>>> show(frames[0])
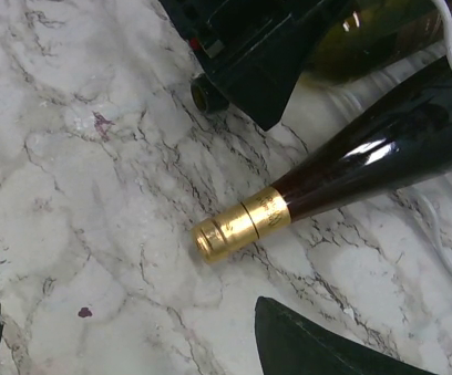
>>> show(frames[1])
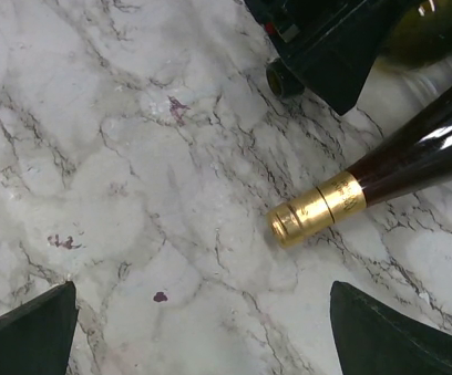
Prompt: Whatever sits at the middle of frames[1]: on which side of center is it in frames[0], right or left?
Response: left

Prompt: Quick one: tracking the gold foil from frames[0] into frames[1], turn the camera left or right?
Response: right

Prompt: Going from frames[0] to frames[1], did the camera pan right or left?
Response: left

